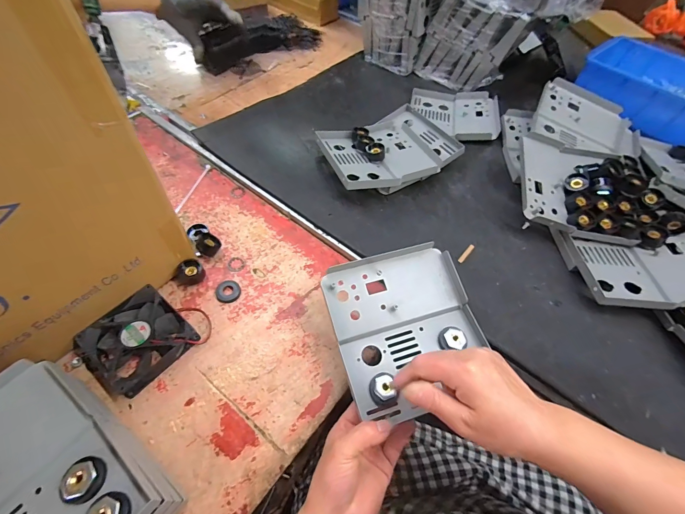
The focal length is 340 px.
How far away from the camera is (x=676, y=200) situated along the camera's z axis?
52.2 centimetres

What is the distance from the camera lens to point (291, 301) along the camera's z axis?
0.434 metres

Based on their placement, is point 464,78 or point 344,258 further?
point 464,78

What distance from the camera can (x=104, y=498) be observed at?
24.5 cm

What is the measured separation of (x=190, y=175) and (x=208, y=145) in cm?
6.3

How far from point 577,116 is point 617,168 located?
0.576 feet

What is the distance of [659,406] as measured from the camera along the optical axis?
1.210 ft

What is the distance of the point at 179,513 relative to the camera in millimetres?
310

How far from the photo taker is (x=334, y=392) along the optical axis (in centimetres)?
37.7

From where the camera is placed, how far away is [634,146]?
611 millimetres

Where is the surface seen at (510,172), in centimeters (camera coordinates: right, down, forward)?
(29.1, -14.6, 58.2)

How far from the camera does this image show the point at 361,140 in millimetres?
578

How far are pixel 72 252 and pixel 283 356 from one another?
236 mm

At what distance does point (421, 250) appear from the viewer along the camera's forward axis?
1.329 feet

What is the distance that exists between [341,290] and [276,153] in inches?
13.05

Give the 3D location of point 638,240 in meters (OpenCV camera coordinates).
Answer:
(0.414, -0.022, 0.468)

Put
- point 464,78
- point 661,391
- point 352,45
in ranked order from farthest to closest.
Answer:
point 352,45 > point 464,78 > point 661,391

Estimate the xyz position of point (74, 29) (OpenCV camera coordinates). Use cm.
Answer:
(-18.3, -15.5, 22.8)

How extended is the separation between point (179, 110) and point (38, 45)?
47.2cm

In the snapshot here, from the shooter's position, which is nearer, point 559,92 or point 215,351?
point 215,351

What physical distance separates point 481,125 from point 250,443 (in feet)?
2.122

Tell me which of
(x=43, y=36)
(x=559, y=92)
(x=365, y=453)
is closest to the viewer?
(x=43, y=36)

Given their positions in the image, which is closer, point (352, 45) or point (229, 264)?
point (229, 264)
